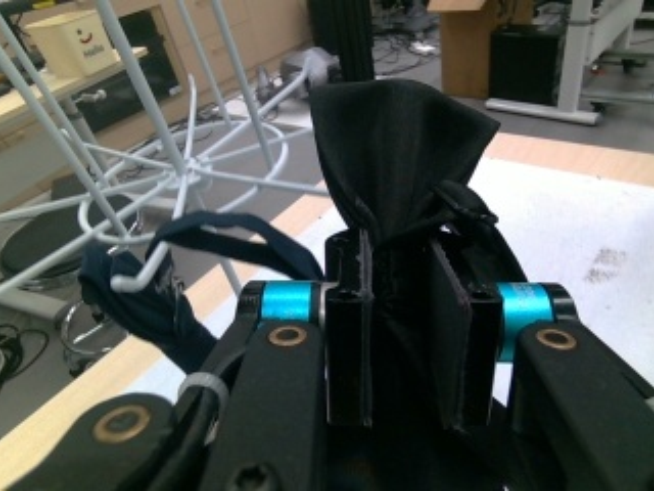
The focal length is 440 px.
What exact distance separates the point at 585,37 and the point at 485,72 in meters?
0.479

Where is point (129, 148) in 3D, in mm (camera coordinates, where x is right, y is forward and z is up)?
(-1091, 2508, 540)

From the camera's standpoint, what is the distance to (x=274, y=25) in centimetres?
299.9

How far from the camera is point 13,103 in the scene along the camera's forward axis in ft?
3.939

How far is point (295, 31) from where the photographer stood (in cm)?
313.0

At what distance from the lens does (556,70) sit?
1807 millimetres

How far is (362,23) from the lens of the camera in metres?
1.295

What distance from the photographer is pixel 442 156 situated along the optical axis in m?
0.096

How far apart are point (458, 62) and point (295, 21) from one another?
1.486 meters

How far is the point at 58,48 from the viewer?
4.183 ft

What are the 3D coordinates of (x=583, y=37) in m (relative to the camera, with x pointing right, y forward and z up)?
(0.990, 1.642, 0.801)

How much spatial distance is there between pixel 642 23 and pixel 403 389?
10.724 ft

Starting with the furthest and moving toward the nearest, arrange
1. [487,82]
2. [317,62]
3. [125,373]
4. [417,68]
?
[417,68] > [317,62] > [487,82] > [125,373]

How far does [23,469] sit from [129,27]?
8.235 ft

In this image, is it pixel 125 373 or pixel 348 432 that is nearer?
pixel 348 432

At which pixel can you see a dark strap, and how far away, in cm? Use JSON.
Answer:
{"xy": [152, 299], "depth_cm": 16.9}

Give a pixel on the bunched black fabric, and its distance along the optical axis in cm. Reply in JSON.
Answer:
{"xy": [399, 154], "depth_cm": 9.3}

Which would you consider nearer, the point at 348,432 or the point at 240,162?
the point at 348,432

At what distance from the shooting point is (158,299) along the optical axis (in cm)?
17.1
